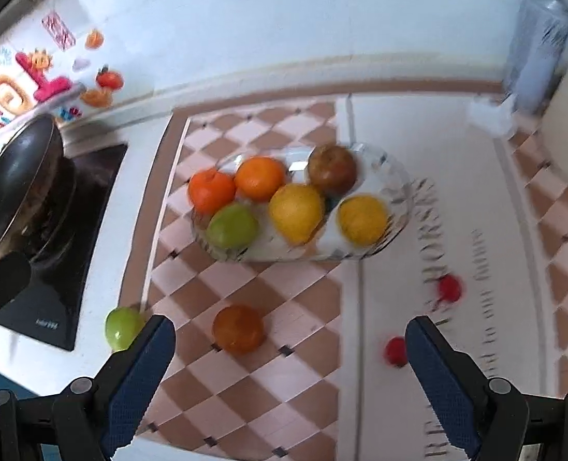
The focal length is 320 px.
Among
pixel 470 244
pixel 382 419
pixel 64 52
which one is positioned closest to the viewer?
pixel 382 419

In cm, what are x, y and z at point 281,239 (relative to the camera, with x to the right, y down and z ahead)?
(-0.3, 1.1, 39.5)

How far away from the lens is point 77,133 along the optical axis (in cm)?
61.4

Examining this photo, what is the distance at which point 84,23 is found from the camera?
0.374 m

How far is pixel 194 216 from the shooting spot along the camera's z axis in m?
0.417

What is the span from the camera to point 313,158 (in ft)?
1.218

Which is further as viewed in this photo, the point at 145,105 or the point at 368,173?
the point at 145,105

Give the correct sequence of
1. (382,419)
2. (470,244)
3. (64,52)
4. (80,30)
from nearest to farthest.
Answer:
(382,419), (470,244), (80,30), (64,52)

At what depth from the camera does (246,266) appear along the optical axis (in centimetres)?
39.9

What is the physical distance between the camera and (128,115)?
1.897 ft

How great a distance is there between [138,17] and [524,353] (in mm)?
709

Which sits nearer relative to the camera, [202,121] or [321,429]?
[321,429]

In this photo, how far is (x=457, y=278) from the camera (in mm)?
332

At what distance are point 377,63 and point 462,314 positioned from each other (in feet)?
1.318

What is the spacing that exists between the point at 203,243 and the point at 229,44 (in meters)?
0.325

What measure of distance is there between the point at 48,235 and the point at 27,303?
16.8 cm

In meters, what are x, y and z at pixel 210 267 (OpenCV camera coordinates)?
(-0.096, 0.049, 0.410)

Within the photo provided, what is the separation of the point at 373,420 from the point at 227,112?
0.518 metres

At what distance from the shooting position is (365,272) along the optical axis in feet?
1.189

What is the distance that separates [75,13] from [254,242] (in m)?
0.487

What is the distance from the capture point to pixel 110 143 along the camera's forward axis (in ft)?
1.925

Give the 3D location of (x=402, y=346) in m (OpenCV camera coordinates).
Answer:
(0.121, 0.119, 0.297)
